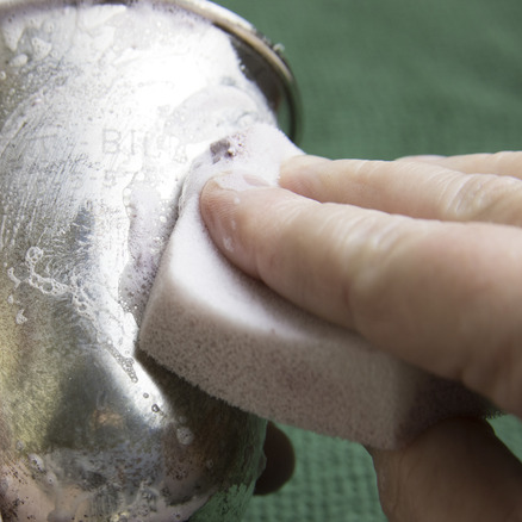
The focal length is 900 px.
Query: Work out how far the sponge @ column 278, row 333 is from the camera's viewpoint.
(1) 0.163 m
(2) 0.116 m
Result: (1) 0.163 m
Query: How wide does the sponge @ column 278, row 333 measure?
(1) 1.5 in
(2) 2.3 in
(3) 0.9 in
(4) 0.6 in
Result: (2) 2.3 in
